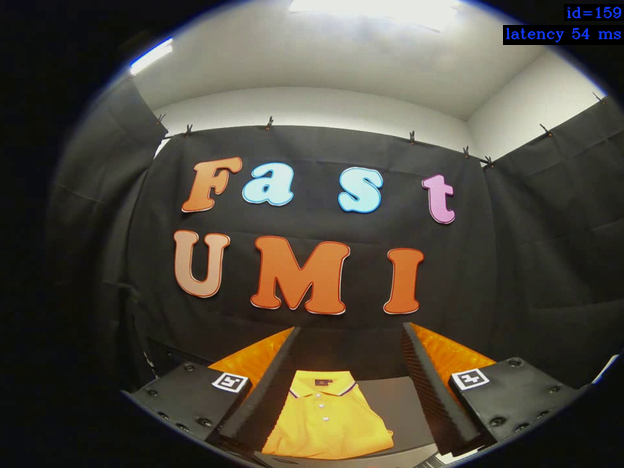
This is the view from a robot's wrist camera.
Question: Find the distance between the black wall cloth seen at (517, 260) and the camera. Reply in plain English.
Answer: It's 649 mm away.

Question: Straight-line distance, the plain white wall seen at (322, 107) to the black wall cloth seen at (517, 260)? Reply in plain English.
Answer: My estimate is 1771 mm.

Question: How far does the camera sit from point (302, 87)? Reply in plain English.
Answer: Its depth is about 1471 mm.

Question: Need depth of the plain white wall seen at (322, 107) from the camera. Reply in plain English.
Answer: I'd estimate 1362 mm.

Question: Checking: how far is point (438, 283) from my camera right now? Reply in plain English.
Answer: The camera is 774 mm from point (438, 283).

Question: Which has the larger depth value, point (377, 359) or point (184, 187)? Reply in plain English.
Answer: Point (184, 187) is further away.

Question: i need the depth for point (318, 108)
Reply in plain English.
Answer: Its depth is about 1359 mm.

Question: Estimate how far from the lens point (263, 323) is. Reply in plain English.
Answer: 766 mm, roughly.

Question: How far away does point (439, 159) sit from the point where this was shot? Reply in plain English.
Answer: That's 993 mm.

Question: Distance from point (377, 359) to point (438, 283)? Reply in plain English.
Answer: Somewhere around 472 mm.

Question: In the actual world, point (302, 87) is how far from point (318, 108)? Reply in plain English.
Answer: Looks like 473 mm.

